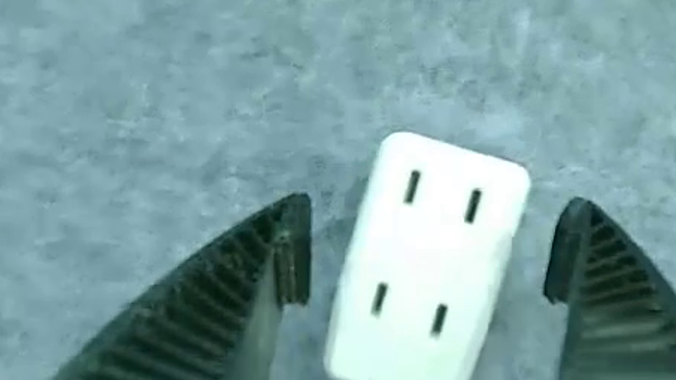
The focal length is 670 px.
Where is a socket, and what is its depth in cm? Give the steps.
Pixel: (429, 258)
Opposite edges: (343, 268), (491, 312)
Apparent span = √((491 − 343)² + (312 − 268)²) = 154 px
Actual span ≈ 2.9 cm
Distance from the camera = focal length × actual span ÷ apparent span = 670 × 2.9 ÷ 154 = 12.6 cm
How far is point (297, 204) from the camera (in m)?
0.118
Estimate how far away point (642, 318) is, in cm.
9.6
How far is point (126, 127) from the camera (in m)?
0.164
